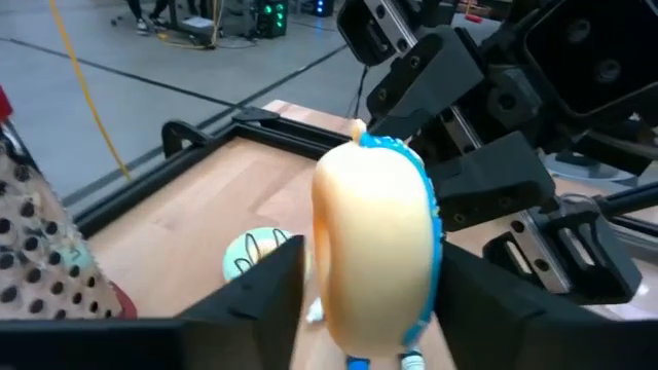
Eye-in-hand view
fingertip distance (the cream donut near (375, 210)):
0.029 m
